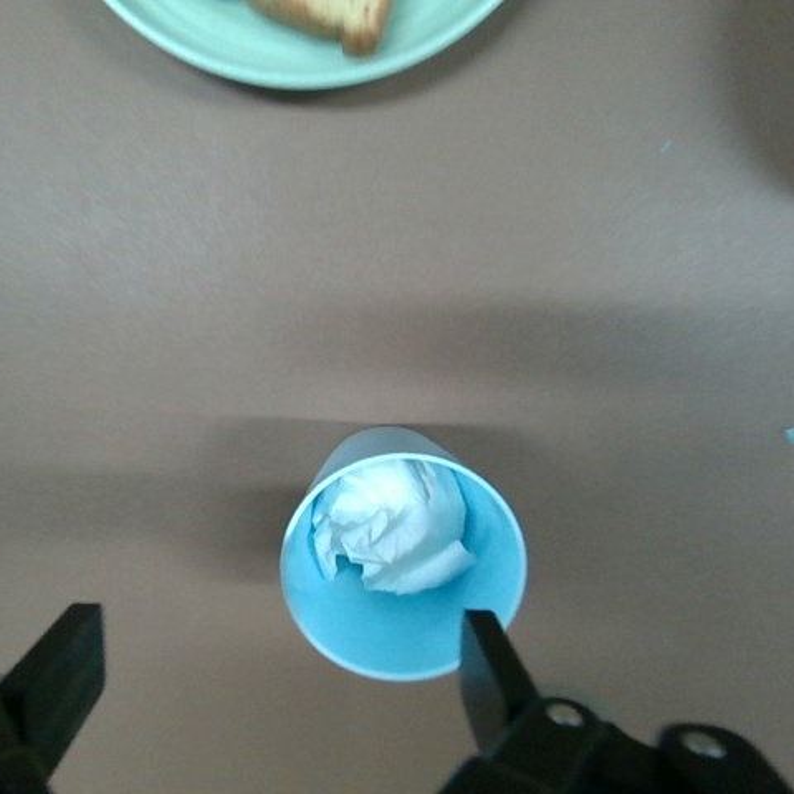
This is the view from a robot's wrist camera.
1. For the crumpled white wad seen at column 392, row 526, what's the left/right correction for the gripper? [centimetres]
3.7 cm to the right
